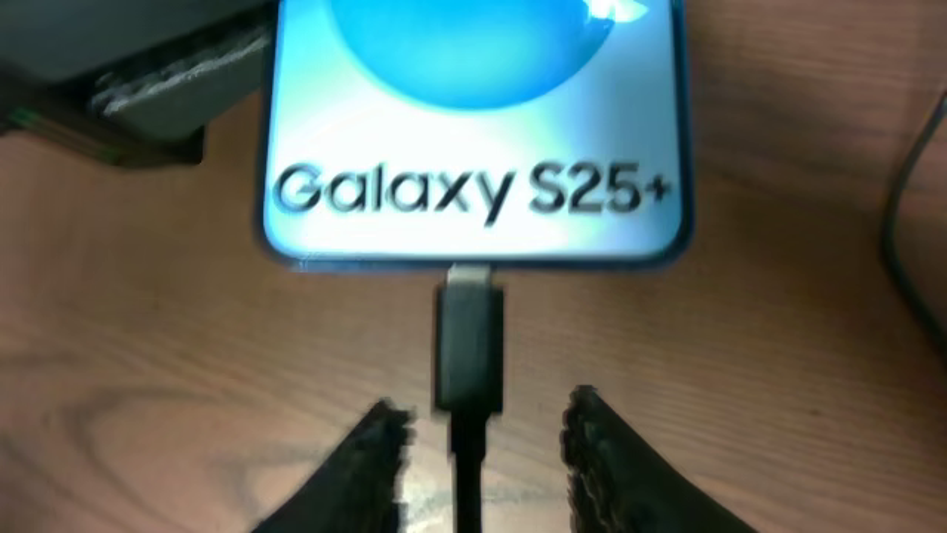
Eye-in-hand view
Input: What advance is still needed to bring the fingertips level with the phone?
Output: 1.0 centimeters.
Input: how much do we shift the wrist sideways to center the fingers on the phone
Output: 0.2 centimeters to the right.
